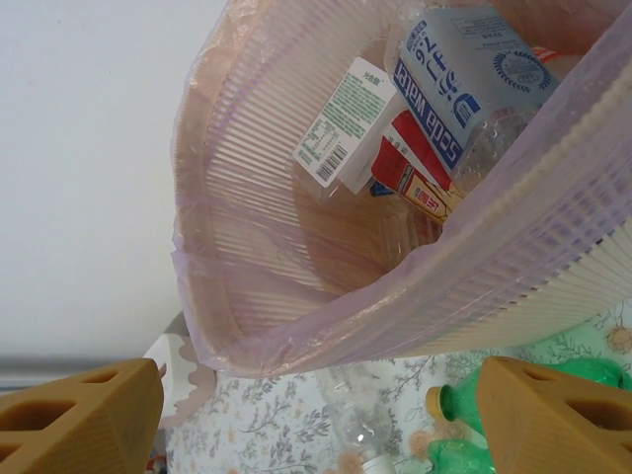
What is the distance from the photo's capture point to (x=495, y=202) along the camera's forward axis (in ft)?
0.328

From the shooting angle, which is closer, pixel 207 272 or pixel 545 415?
pixel 545 415

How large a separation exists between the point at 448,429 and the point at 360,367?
0.422 ft

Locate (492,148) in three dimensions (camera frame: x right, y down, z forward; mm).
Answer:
(81, -41, 180)

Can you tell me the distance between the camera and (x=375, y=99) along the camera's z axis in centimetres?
28.1

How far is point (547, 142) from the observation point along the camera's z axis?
9.3cm

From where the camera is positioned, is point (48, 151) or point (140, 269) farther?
point (140, 269)

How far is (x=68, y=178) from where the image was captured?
0.487m

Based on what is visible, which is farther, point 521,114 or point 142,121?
point 142,121

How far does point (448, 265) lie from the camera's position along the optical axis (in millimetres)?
110

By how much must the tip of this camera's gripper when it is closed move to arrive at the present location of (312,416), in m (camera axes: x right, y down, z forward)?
(-0.007, 0.212, 0.436)

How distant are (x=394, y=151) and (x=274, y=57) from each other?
12.3 cm

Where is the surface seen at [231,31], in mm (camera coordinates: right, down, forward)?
(-60, -144, 272)

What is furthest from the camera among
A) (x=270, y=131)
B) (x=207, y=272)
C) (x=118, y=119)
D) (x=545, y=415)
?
(x=118, y=119)

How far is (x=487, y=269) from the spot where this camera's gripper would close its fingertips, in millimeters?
66

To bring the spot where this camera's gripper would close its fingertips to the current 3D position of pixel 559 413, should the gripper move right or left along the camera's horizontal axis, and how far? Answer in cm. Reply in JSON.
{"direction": "right", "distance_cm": 4.1}

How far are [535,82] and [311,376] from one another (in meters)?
0.468

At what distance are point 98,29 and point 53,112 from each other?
111 millimetres

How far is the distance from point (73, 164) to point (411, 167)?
427 mm

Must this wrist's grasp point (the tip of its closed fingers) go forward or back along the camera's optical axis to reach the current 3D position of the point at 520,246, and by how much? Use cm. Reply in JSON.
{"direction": "forward", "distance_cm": 2.9}

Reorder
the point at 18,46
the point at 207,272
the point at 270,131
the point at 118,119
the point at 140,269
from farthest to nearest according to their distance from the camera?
the point at 140,269 > the point at 118,119 > the point at 18,46 > the point at 270,131 > the point at 207,272

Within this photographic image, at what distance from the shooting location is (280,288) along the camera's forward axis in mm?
247

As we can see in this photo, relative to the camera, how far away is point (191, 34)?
395mm

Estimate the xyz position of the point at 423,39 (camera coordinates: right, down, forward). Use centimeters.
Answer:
(5.6, -10.5, 20.6)

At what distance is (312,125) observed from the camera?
313mm

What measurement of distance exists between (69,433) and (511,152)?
0.111 m

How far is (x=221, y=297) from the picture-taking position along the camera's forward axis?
0.704 ft
